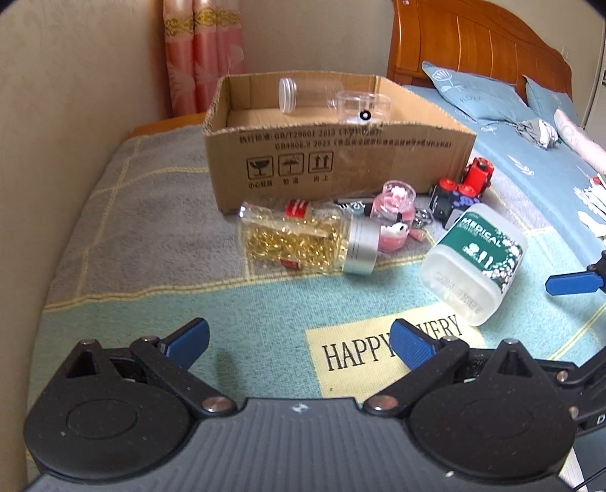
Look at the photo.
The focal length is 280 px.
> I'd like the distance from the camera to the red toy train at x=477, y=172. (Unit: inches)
Approx. 9.2 inches
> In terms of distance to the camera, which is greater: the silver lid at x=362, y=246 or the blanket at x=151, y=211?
The blanket
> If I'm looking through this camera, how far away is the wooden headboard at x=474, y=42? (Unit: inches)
Approx. 37.4 inches
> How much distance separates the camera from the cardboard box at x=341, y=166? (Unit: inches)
Approx. 8.8 inches
